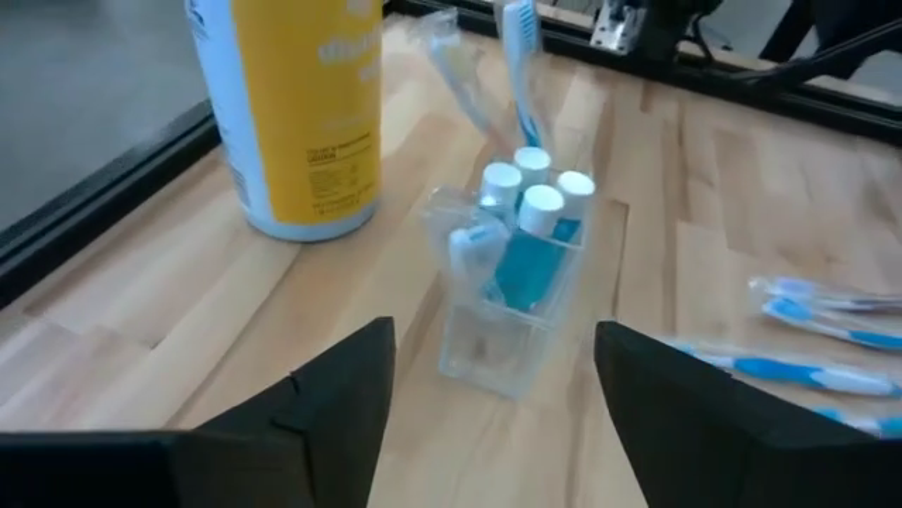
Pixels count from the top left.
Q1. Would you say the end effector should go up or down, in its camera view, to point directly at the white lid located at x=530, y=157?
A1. Up

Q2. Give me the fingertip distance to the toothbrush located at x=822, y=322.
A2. 360 millimetres

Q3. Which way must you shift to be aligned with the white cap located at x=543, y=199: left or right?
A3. Right

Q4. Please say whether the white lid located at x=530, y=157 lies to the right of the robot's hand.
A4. Yep

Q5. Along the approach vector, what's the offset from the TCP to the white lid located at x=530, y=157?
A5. 185 millimetres

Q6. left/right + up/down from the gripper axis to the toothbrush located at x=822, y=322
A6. Right: 270 millimetres; down: 110 millimetres

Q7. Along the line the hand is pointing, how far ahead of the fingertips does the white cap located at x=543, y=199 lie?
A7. 154 millimetres

